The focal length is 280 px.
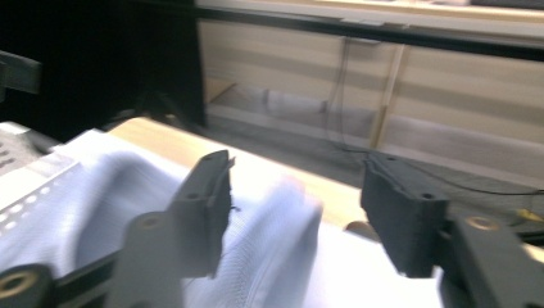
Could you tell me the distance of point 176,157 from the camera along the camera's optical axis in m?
0.518

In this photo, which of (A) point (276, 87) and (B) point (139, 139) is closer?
(B) point (139, 139)

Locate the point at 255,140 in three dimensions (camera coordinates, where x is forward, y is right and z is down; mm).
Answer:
(1696, -94, -79)

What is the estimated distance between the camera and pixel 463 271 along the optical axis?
60 millimetres

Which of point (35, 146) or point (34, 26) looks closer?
point (35, 146)

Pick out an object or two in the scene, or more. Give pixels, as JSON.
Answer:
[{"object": "blurred blue fabric", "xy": [257, 244]}]

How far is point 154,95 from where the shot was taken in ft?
4.600

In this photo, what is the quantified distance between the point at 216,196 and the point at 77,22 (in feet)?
4.422

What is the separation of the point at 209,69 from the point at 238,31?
0.337 meters

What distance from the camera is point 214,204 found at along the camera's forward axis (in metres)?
0.075

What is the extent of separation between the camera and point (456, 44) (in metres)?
0.781

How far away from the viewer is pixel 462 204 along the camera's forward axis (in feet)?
4.259

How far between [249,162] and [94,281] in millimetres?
450

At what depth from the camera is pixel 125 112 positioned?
1.396m

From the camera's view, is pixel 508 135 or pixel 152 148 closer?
pixel 152 148

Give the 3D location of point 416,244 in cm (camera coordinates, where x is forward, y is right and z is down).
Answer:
(7.3, 3.8, 2.4)

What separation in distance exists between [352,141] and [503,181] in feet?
2.540

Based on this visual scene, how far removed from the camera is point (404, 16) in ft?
3.357
